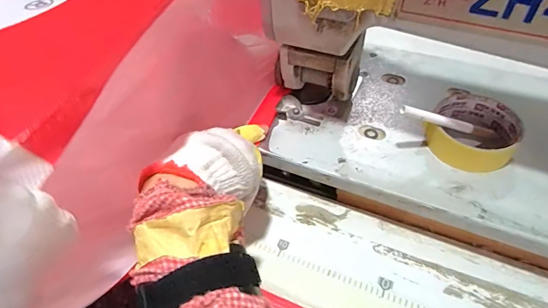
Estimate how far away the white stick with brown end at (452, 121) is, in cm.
34.4
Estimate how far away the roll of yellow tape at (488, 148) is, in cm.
35.6
